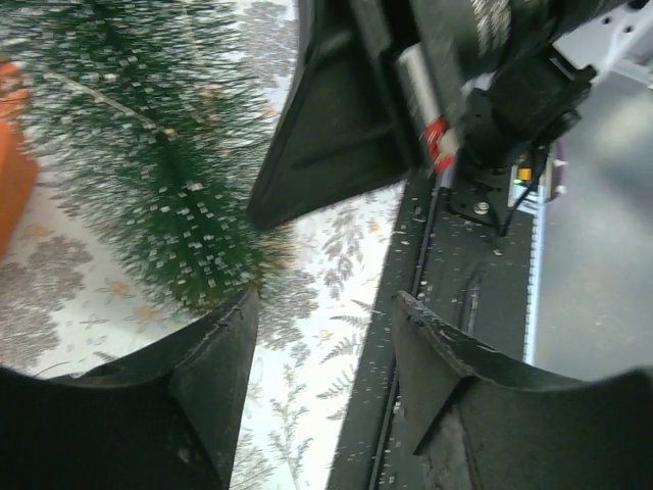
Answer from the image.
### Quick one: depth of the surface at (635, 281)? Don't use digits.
forty-six centimetres

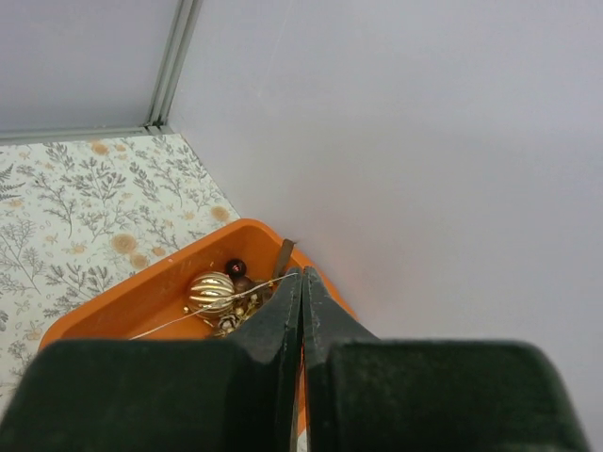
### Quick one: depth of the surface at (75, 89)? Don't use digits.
sixty-nine centimetres

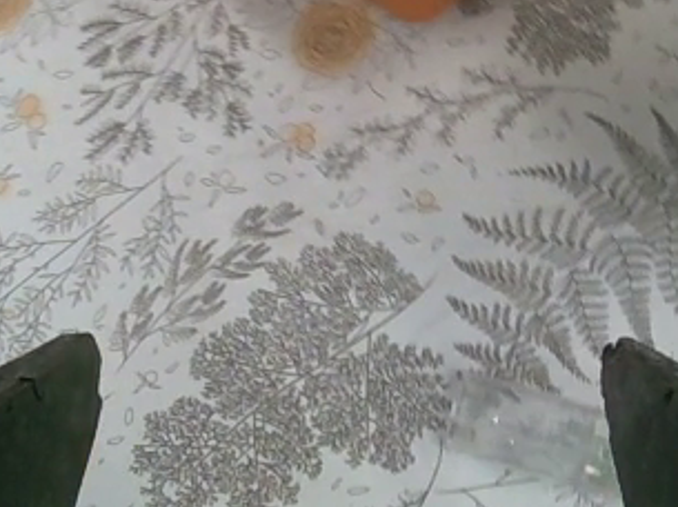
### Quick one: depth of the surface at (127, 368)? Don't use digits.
forty centimetres

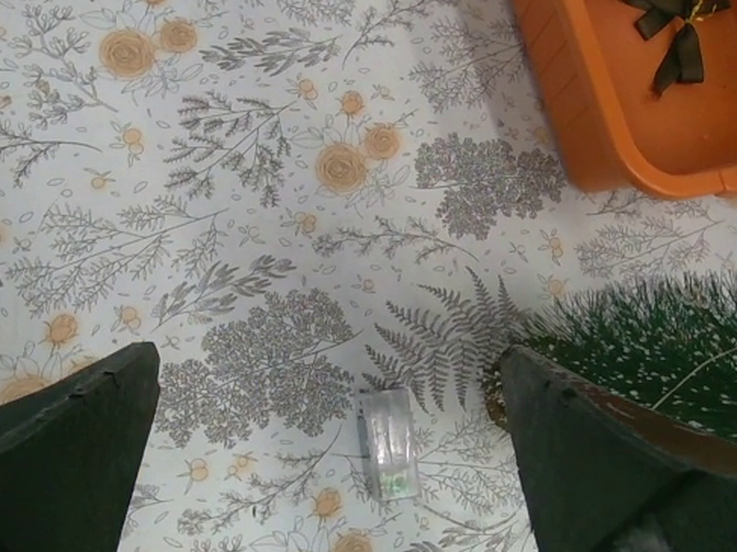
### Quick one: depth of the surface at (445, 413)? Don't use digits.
forty-five centimetres

